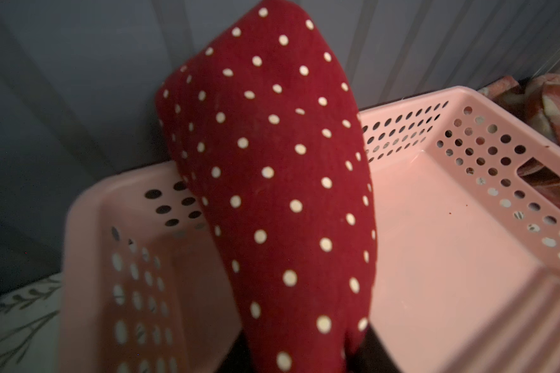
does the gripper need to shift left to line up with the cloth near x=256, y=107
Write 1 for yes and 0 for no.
1
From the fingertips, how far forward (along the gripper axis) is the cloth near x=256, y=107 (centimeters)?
2.1 centimeters
